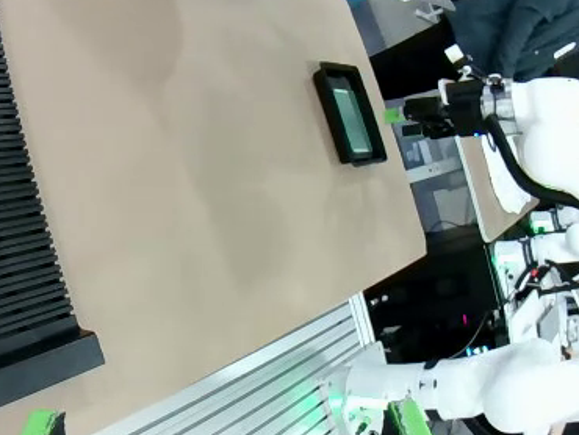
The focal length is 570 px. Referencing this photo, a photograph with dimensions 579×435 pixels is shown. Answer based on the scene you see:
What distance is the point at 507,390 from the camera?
850mm

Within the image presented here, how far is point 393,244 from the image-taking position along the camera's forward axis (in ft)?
3.458

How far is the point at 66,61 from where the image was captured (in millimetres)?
566

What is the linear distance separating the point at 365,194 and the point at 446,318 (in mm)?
1424

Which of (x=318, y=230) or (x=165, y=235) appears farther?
(x=318, y=230)

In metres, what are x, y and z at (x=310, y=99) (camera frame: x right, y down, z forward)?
(0.037, -0.199, 0.945)

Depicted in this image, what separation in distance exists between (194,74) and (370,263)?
446 mm

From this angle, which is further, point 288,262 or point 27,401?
point 288,262

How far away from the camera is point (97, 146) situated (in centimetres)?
57.4

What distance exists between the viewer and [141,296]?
573 mm

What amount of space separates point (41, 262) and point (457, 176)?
1.960m

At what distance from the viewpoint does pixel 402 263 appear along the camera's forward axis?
3.488ft

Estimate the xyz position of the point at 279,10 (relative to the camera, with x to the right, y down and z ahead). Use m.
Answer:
(-0.012, -0.359, 0.941)

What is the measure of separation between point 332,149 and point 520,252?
1.385m

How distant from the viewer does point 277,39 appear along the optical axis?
91.1 centimetres

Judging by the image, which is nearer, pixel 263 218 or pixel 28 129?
pixel 28 129

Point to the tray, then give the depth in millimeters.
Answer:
(349,113), 1025 millimeters

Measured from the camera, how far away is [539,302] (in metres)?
2.354
